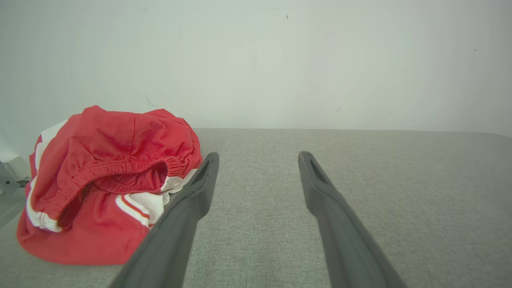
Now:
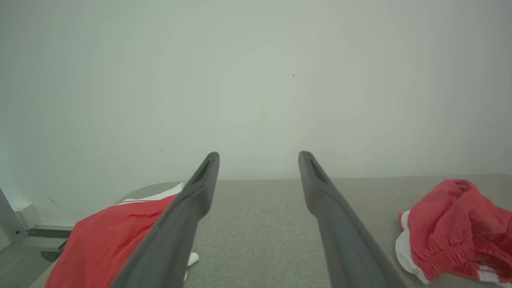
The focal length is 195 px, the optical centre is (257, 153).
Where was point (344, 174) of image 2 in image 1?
[335, 128]
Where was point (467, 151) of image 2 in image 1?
[460, 109]
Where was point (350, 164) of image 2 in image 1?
[342, 117]
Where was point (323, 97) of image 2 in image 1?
[319, 42]
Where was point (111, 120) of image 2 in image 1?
[91, 64]
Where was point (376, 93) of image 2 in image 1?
[375, 39]
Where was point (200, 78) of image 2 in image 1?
[185, 16]
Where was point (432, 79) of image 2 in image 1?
[435, 28]
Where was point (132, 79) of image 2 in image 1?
[111, 16]
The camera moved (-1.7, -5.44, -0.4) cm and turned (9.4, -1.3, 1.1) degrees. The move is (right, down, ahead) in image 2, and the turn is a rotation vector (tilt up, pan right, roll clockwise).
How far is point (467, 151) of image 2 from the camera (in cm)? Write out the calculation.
Match in image 1: (460, 109)
Lens distortion: too large to triangulate
Depth ~ 63.5 cm
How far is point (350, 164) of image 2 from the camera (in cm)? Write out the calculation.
Match in image 1: (342, 117)
Lens distortion: small
Without the rotation = (342, 117) rotated by (-9.4, 1.3, -1.1) degrees = (345, 148)
Shift in y = 148 - 164 = -16 px
Pixels from centre = 148 - 153 = -5 px
Depth = (focal length * move down - pixels from centre * move ahead) / shift = (195 * (-5.44) - (-5) * (-0.4)) / (-16) = (-1060.8 - 2) / (-16) = -1062.8 / (-16) = 66.4 cm
